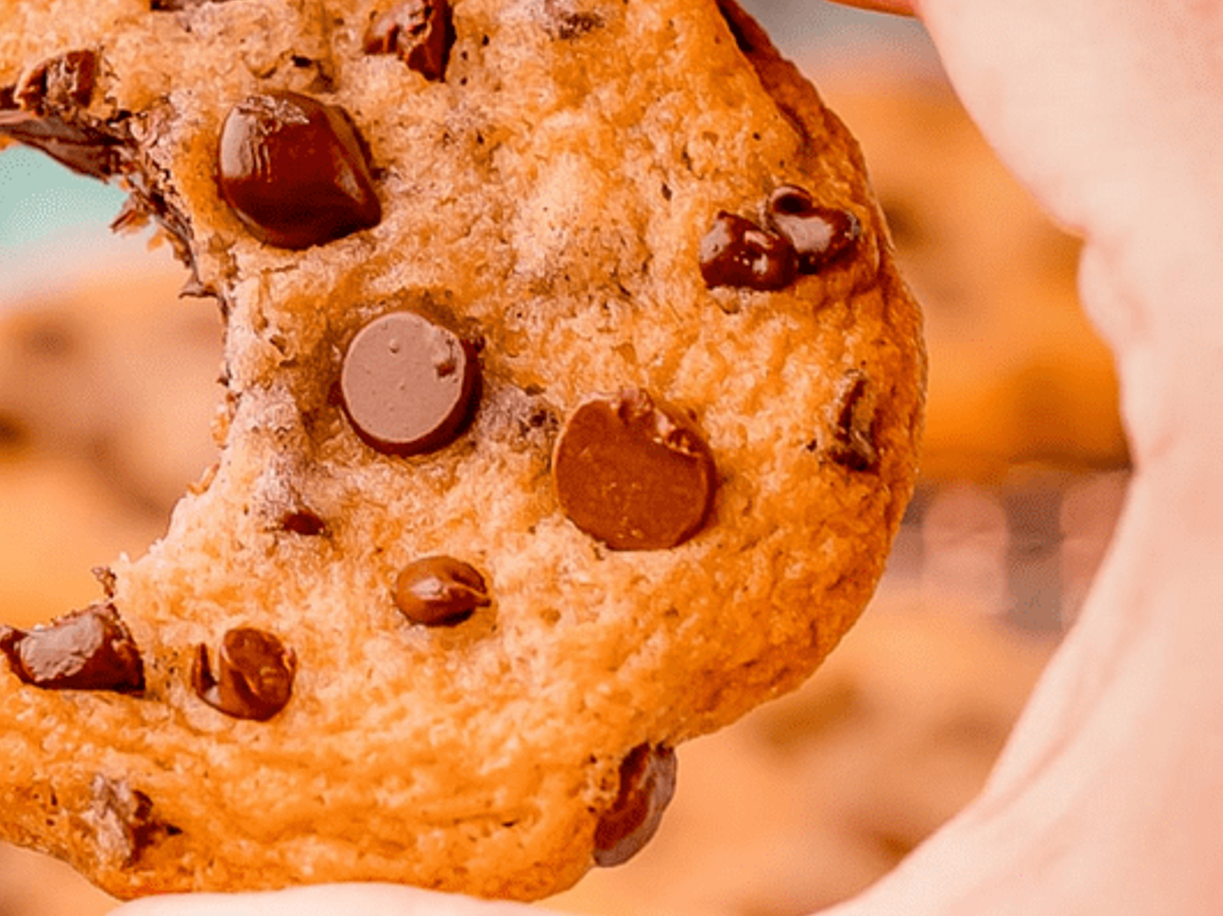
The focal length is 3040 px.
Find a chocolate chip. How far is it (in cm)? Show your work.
Location: (296, 171)
Endpoints: (231, 109), (356, 231)
Size in pixels = sqrt((356 - 231)**2 + (231 - 109)**2) = 175 px
True size ~ 1.1 cm
Depth = focal length * true size / size in pixels = 3040 * 1.1 / 175 = 19.1 cm
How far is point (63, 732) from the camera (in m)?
0.203
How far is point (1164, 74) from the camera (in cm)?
17.8
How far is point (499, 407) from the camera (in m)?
0.203
